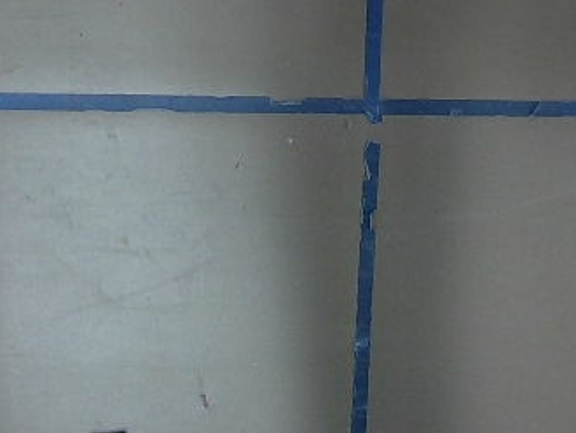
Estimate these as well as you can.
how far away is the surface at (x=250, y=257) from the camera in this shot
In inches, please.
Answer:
20.1 in
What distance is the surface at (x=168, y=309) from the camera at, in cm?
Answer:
51.7 cm
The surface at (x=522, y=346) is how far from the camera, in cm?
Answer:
54.2 cm
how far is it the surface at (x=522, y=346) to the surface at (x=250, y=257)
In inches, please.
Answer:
7.6 in
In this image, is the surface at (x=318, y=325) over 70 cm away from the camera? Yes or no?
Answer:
no
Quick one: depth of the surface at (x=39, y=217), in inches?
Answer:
19.5 in
